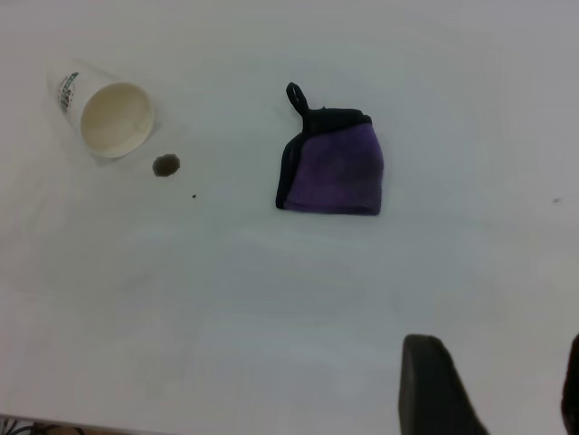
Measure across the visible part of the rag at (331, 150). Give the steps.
Actual span ≈ 10.3 cm
Opposite edges: (286, 146), (382, 155)
Span in the image = √((382 − 286)² + (155 − 146)²) = 96 px
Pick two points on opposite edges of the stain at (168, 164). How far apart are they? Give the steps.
Actual span ≈ 3.0 cm
Opposite edges: (153, 169), (179, 161)
Span in the image = √((179 − 153)² + (169 − 161)²) = 27 px
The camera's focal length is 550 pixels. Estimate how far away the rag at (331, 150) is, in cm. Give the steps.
Depth = focal length × actual span ÷ span in the image = 550 × 10.3 ÷ 96 = 59.0 cm
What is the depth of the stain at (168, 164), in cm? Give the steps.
Depth = focal length × actual span ÷ span in the image = 550 × 3.0 ÷ 27 = 61.1 cm
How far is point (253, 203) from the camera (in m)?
0.58
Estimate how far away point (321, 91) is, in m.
0.65
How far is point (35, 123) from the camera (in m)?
0.67
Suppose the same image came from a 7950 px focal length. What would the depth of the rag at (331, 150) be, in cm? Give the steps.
Depth = focal length × actual span ÷ span in the image = 7950 × 10.3 ÷ 96 = 853.0 cm
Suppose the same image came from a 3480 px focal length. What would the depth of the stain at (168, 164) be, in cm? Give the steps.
Depth = focal length × actual span ÷ span in the image = 3480 × 3.0 ÷ 27 = 386.7 cm
